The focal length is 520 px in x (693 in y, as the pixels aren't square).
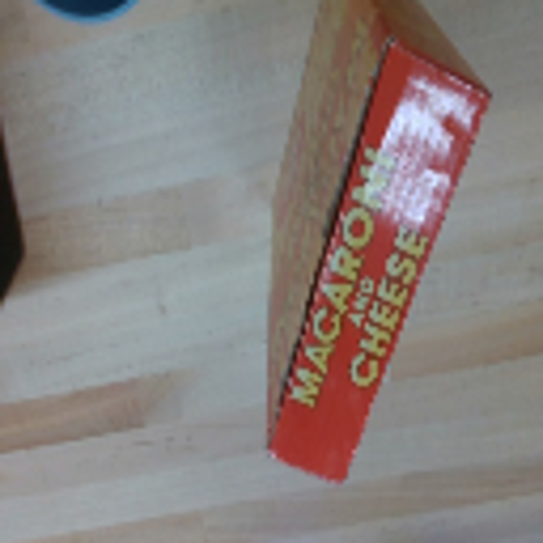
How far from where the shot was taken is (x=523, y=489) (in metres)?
0.42

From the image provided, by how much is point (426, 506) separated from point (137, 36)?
340 millimetres

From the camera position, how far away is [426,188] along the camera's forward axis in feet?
0.47

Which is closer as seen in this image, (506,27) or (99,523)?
(506,27)

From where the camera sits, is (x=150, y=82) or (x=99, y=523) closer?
(x=150, y=82)

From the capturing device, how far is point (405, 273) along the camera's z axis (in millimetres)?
152

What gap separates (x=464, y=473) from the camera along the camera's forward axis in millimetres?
413

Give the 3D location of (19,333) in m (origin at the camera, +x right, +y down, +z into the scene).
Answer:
(-0.184, 0.034, 0.385)

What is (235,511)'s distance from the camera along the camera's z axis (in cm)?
43.8

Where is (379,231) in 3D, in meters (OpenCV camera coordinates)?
(0.030, -0.008, 0.148)

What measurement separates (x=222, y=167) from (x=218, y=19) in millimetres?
67

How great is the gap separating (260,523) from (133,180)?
0.24 metres

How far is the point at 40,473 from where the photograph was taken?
0.43 m

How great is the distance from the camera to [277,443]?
0.561ft

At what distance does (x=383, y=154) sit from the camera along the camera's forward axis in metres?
0.14

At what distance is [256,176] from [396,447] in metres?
0.20

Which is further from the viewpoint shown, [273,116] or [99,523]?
[99,523]

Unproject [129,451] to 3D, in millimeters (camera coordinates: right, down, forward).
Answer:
(-114, 108, 420)

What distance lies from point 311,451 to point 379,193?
0.07m

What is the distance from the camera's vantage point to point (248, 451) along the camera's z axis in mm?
417

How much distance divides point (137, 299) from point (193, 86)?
0.12 metres
